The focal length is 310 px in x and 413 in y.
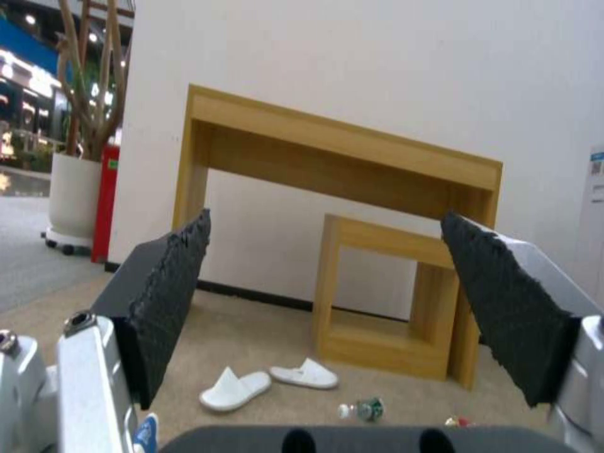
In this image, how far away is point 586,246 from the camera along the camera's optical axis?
161.4cm

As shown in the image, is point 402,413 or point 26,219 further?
point 26,219

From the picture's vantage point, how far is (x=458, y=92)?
1.93m

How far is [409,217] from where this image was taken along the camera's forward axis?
197.1 cm

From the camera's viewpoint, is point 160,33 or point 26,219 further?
point 26,219

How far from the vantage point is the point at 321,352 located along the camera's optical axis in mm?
1288

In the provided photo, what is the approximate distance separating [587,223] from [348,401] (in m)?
1.58

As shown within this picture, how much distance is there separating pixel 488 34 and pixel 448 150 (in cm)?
108.6

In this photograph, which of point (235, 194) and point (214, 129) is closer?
point (214, 129)

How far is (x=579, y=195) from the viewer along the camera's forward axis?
2.02 meters

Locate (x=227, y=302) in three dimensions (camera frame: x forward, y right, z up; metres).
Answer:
(1.714, -0.414, -0.330)

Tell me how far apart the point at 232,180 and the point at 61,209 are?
1079 mm

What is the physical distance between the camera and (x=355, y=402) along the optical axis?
1033 mm

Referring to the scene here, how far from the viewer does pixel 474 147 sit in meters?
1.95

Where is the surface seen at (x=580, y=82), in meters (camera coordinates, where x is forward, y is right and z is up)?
(2.001, 1.862, 0.711)

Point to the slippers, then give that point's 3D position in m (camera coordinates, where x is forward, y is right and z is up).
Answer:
(234,391), at (0.898, -0.197, -0.370)

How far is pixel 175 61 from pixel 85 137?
79.1 cm

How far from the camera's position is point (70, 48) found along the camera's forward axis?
1.94 metres
